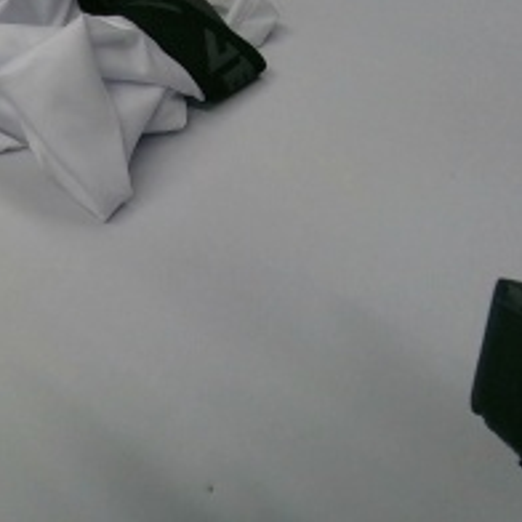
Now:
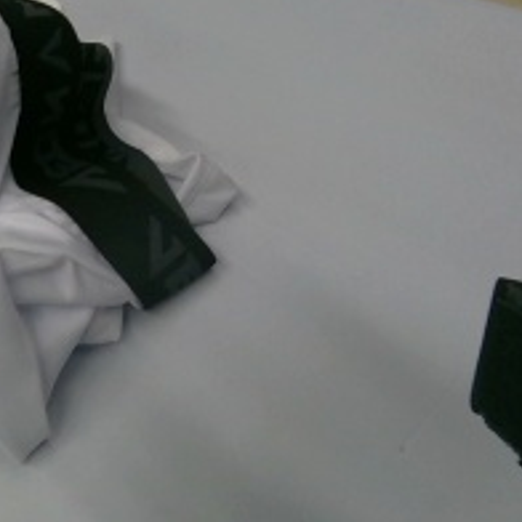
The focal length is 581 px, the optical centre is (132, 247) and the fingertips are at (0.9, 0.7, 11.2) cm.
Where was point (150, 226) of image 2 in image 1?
[205, 33]
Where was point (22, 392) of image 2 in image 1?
[108, 150]
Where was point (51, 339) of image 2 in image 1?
[129, 109]
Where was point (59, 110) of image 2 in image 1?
out of view
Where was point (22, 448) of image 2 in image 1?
[107, 206]
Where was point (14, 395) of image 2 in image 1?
[101, 152]
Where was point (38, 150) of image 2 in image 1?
out of view
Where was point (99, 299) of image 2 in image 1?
[169, 79]
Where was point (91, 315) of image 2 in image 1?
[162, 95]
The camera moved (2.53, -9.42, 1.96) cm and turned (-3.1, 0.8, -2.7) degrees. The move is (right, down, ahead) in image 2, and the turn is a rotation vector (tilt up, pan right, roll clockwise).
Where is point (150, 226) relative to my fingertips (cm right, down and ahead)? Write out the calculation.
Same point in image 1: (205, 33)
Lens distortion: small
With the camera's turn undone = (205, 33) rotated by (3.1, -0.8, 2.7) degrees = (209, 1)
Disparity in y = 1 - 226 = -225 px
Pixels from centre = 1 - 247 = -246 px
Depth = (focal length · move down - pixels from centre · move ahead) / disparity = (581 · (-9.42) - (-246) · 1.96) / (-225) = (-5473.02 - (-482.16)) / (-225) = -4990.86 / (-225) = 22.2 cm
Right of the camera = (x - centre x) · depth / focal length = (150 - 132) · 22.2 / 581 = 0.7 cm
Down from the camera = (y - centre y) · depth / focal length = (226 - 247) · 22.2 / 581 = -0.8 cm
Offset = (right, down, depth) - fingertips = (0.7, -0.8, 22.2) - (0.9, 0.7, 11.2) = (-0.2, -1.5, 11.0) cm
If I closed now, would that point be between the fingertips? no
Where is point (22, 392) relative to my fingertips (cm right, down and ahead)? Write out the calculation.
Same point in image 1: (108, 150)
Lens distortion: small
With the camera's turn undone = (108, 150) rotated by (3.1, -0.8, 2.7) degrees = (105, 116)
Disparity in y = 116 - 392 = -276 px
Pixels from centre = 116 - 247 = -131 px
Depth = (focal length · move down - pixels from centre · move ahead) / disparity = (581 · (-9.42) - (-131) · 1.96) / (-276) = (-5473.02 - (-256.76)) / (-276) = -5216.26 / (-276) = 18.9 cm
Right of the camera = (x - centre x) · depth / focal length = (22 - 132) · 18.9 / 581 = -3.6 cm
Down from the camera = (y - centre y) · depth / focal length = (392 - 247) · 18.9 / 581 = 4.7 cm
Offset = (right, down, depth) - fingertips = (-3.6, 4.7, 18.9) - (0.9, 0.7, 11.2) = (-4.5, 4.0, 7.7) cm
If I closed now, would that point be between the fingertips? no
